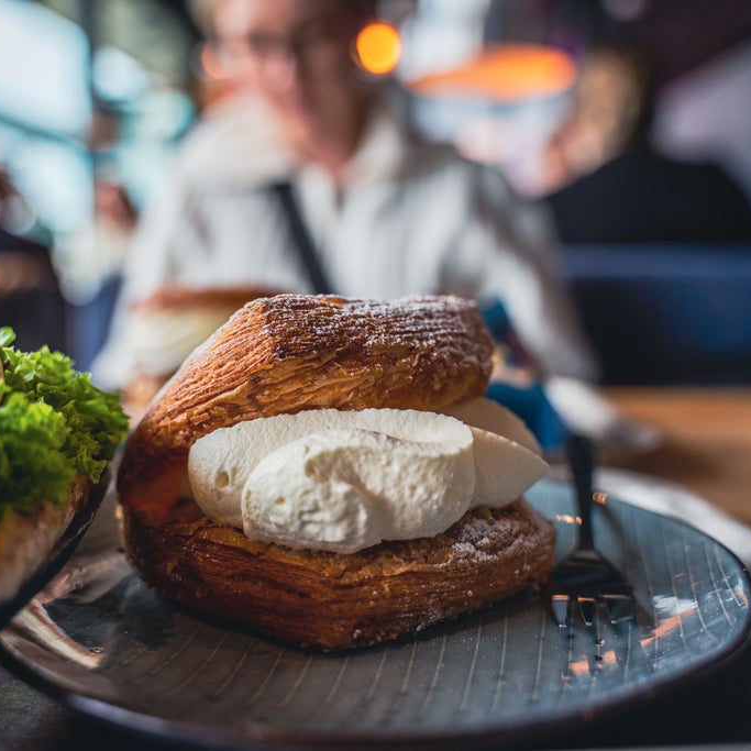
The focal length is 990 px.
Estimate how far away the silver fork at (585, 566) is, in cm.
28.1
